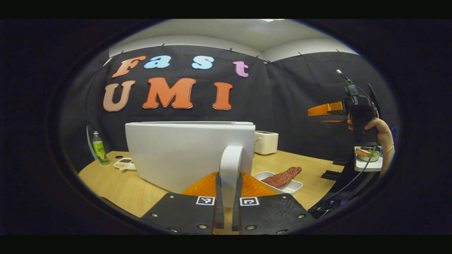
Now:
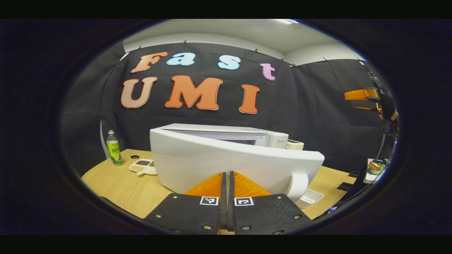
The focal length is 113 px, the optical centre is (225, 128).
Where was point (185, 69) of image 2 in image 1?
[160, 71]
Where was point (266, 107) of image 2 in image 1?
[240, 102]
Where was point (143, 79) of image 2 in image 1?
[122, 83]
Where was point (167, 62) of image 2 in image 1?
[145, 65]
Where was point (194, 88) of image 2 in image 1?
[169, 89]
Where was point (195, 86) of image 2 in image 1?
[170, 86]
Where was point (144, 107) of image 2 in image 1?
[124, 109]
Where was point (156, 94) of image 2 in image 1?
[134, 97]
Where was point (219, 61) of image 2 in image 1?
[193, 62]
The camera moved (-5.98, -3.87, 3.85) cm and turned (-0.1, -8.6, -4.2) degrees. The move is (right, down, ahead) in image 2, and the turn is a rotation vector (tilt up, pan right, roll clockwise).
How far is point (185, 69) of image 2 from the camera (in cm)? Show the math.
Match in image 1: (160, 71)
Lens distortion: too large to triangulate
Depth ≈ 70.4 cm
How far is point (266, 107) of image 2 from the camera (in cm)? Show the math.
Match in image 1: (240, 102)
Lens distortion: too large to triangulate
Depth ≈ 89.7 cm
